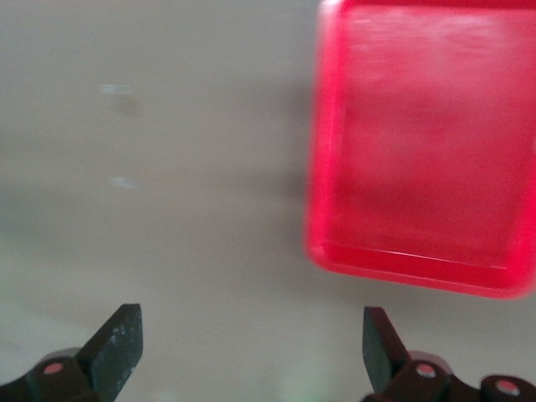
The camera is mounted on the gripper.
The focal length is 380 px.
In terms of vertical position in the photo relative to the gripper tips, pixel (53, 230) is further up.
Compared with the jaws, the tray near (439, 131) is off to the right.
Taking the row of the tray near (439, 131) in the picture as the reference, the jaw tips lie below it.
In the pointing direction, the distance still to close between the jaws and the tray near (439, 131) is 26.0 cm.
